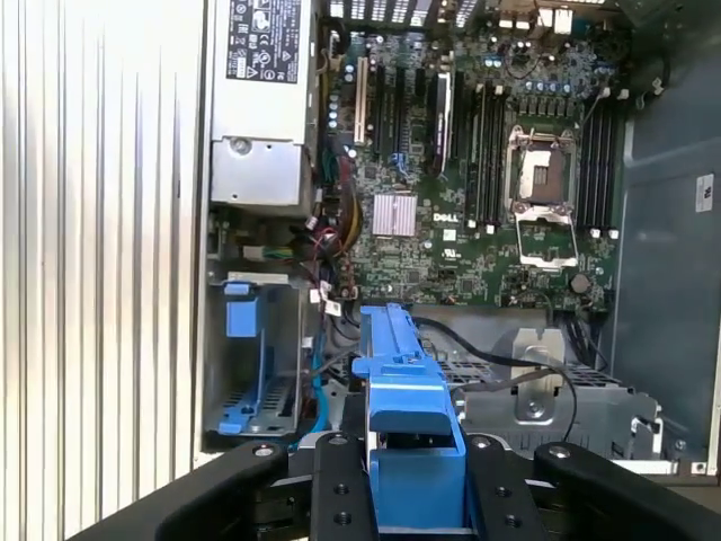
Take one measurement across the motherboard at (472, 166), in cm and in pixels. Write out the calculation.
Physical size ≈ 29.1 cm
Edges: (467, 303), (478, 32)
Size in pixels = sqrt((478 - 467)^2 + (303 - 32)^2) = 271 px
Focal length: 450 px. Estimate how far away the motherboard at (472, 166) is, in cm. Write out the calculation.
Distance from the camera = focal length * physical size / size in pixels = 450 * 29.1 / 271 = 48.3 cm
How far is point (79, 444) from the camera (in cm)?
31.7
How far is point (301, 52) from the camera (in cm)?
32.2
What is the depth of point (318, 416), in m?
0.352
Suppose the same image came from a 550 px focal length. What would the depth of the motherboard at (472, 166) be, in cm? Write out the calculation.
Distance from the camera = focal length * physical size / size in pixels = 550 * 29.1 / 271 = 59.1 cm
